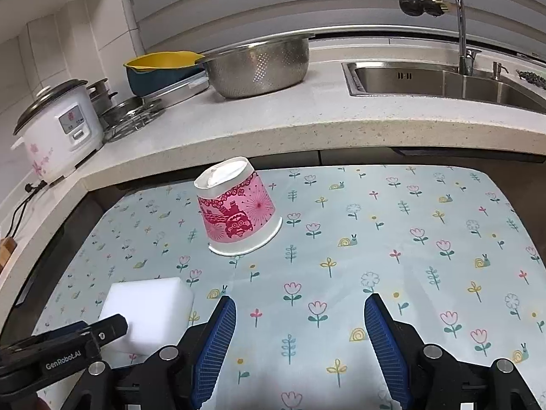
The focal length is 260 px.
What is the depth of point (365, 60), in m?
0.680
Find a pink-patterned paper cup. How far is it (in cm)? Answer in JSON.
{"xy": [240, 217], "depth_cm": 24.6}
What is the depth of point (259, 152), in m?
0.358
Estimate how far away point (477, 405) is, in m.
0.058
